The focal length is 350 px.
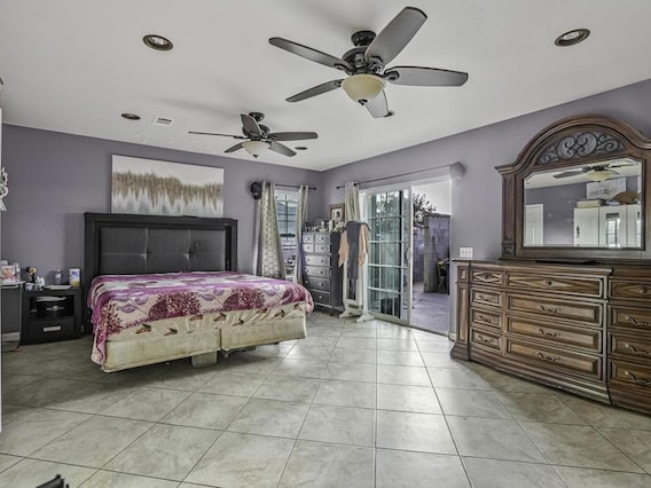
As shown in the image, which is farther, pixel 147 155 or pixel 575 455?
pixel 147 155

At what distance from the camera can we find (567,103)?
3.46 m

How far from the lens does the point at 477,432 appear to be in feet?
7.61

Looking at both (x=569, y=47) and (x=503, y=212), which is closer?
(x=569, y=47)

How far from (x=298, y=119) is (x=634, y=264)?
346 centimetres

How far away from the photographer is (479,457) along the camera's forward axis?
6.72ft

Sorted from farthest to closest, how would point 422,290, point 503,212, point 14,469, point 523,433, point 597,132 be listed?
point 422,290 > point 503,212 > point 597,132 > point 523,433 > point 14,469

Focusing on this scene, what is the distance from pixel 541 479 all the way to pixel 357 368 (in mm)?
1825

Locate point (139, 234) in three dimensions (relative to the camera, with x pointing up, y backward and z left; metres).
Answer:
(0.14, -4.98, 2.66)

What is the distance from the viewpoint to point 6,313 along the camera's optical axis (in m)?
4.17

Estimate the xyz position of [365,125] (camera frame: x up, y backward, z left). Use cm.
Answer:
(142, -423, -47)

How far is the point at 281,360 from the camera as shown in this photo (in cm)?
371

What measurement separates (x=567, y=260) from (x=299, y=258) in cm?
414

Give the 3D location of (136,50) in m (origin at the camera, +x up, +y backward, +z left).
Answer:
(1.41, -2.55, 1.38)

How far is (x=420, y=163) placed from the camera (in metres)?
5.04

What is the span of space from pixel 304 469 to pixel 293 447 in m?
0.22

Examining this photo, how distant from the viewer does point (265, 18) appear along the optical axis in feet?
7.14

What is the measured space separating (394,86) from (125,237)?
4.06 m

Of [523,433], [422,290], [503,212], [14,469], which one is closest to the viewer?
[14,469]

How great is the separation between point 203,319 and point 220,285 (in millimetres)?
409

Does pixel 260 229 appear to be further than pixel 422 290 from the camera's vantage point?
No

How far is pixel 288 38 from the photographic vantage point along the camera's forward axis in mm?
2399

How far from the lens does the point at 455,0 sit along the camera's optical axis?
2003 millimetres
